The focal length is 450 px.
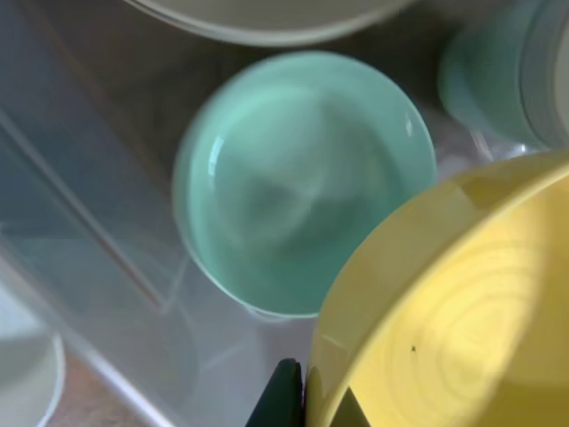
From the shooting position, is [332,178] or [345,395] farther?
[332,178]

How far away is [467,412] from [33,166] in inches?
8.77

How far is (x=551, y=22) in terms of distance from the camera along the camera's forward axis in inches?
6.06

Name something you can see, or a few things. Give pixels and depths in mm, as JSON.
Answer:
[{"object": "small teal bowl", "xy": [300, 178], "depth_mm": 201}]

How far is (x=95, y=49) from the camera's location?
22.4cm

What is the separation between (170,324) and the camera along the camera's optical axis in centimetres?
26.4

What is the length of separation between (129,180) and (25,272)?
7.3 cm

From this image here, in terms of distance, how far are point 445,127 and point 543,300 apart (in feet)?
0.541

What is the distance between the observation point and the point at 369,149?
0.641 ft

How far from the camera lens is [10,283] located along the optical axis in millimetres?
242

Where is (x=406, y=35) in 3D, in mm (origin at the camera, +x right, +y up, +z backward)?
(68, 99, -247)

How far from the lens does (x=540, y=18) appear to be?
161 millimetres

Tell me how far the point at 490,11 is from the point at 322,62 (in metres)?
0.140

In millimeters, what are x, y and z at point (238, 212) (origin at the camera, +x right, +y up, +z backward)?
(-20, 1, -197)

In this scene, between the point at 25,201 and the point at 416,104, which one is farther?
the point at 416,104

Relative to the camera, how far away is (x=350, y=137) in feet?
0.641

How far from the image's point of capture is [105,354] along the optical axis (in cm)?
26.1
